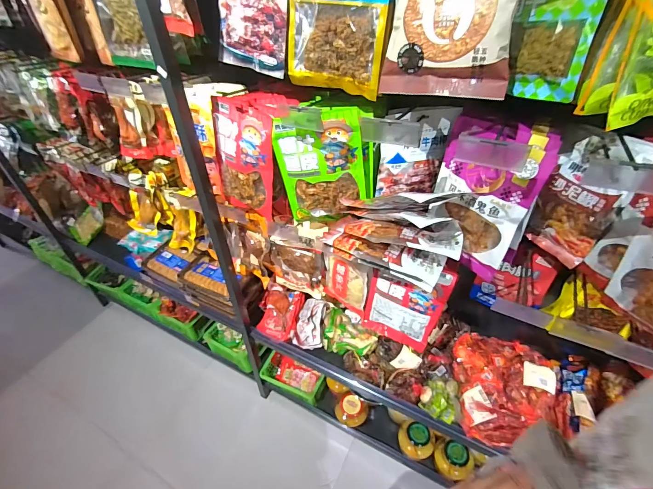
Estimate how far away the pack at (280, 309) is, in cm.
123.5
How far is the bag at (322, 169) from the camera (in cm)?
74.4
